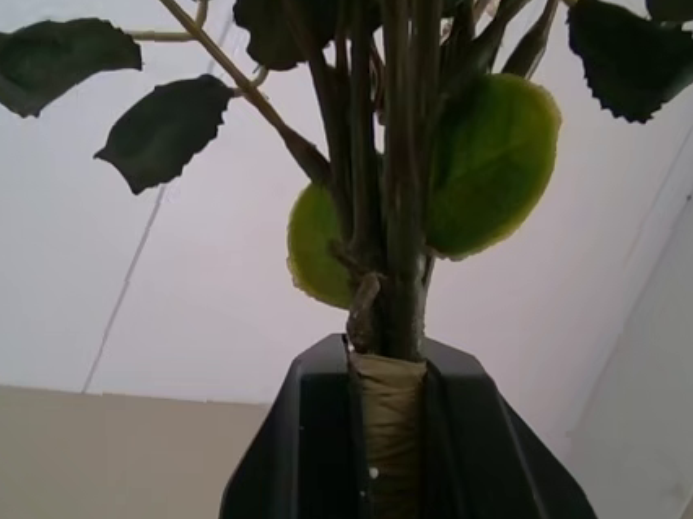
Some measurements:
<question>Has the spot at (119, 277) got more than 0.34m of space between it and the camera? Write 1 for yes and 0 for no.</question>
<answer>1</answer>
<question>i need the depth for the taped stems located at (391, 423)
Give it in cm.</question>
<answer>About 8.0cm.</answer>
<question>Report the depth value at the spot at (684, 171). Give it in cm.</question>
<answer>About 109.3cm.</answer>
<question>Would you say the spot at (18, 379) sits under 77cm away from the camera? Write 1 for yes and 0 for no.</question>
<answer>1</answer>
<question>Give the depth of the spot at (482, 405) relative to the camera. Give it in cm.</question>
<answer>About 7.6cm.</answer>
